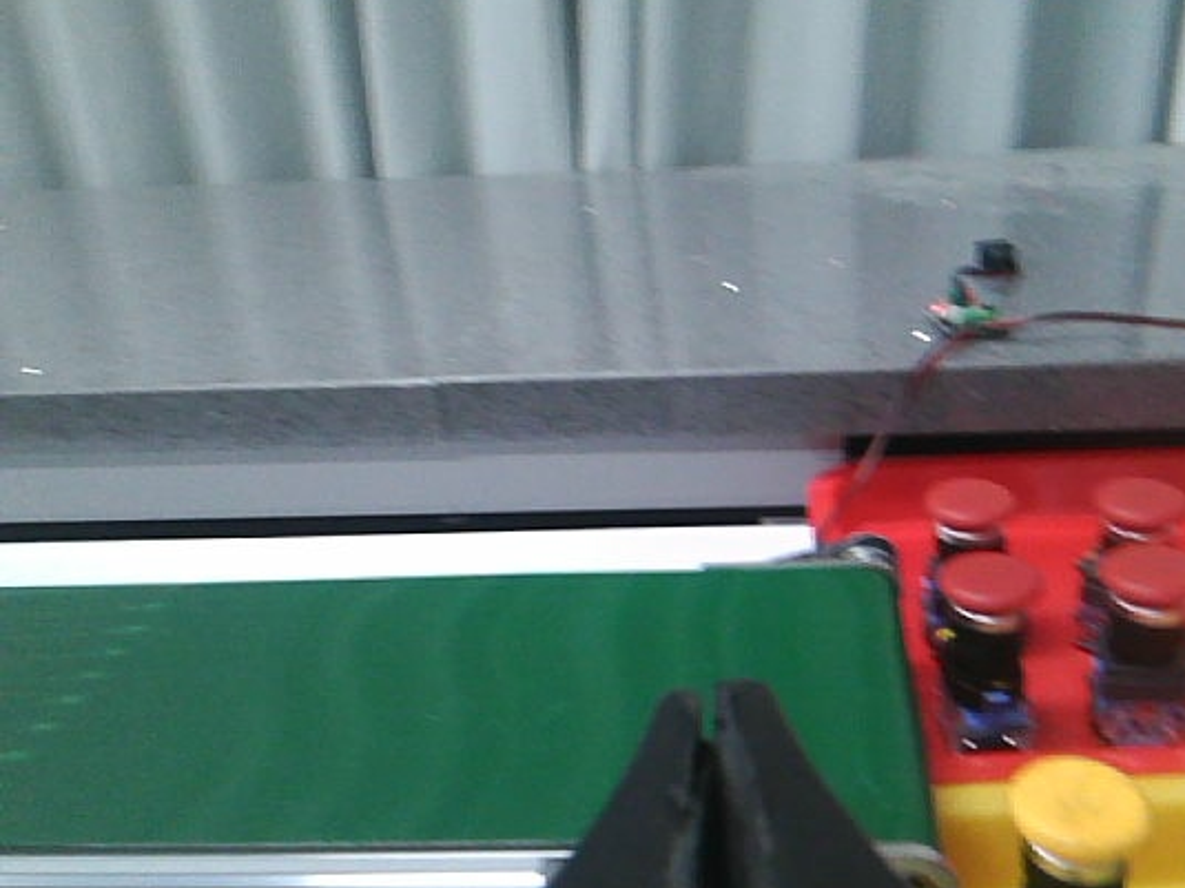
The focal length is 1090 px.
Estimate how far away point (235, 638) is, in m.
0.416
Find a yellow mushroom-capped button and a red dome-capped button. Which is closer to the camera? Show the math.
Yellow mushroom-capped button: at (1079, 809), depth: about 29.7 cm
Red dome-capped button: at (986, 583), depth: about 40.3 cm
Compare the depths: 29.7 < 40.3
Closer: yellow mushroom-capped button
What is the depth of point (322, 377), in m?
0.596
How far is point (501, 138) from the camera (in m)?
1.131
